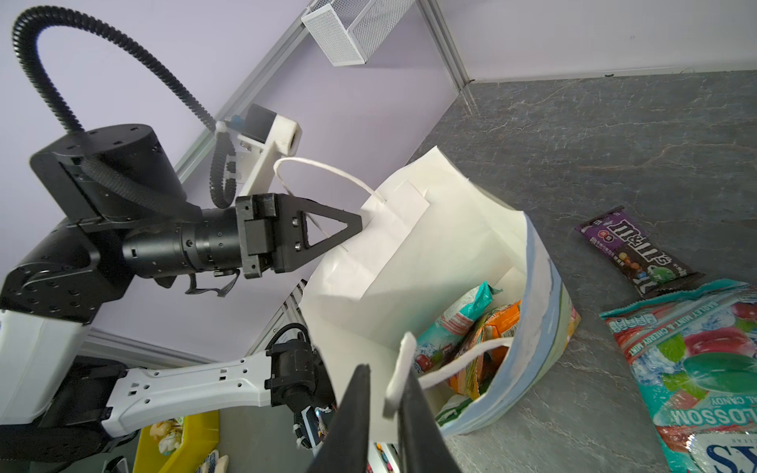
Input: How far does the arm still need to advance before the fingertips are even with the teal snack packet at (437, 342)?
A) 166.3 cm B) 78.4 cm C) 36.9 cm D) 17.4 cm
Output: D) 17.4 cm
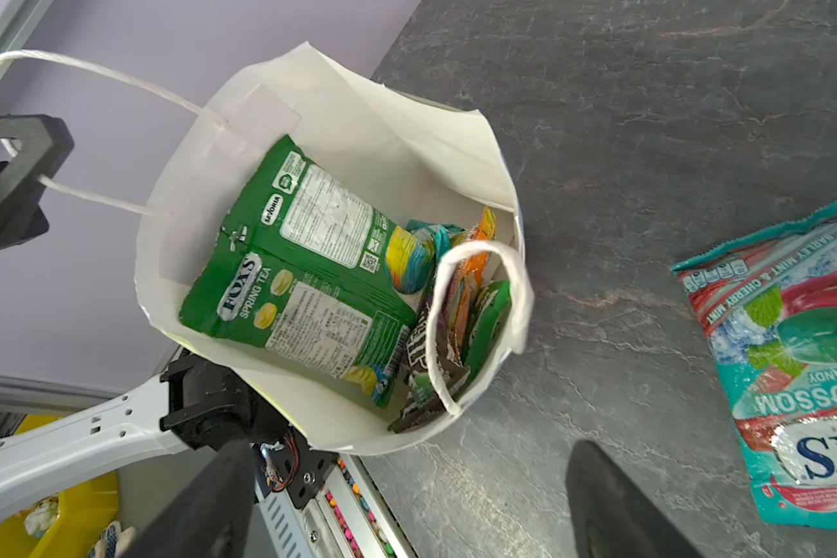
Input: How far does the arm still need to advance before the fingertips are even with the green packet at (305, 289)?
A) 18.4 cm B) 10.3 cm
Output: A) 18.4 cm
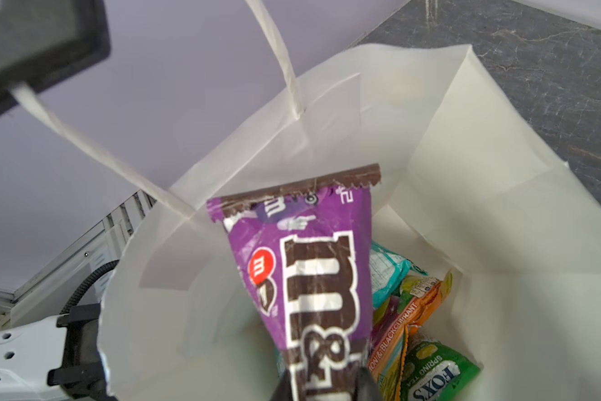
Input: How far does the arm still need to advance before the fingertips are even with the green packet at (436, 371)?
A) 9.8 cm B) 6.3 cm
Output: A) 9.8 cm
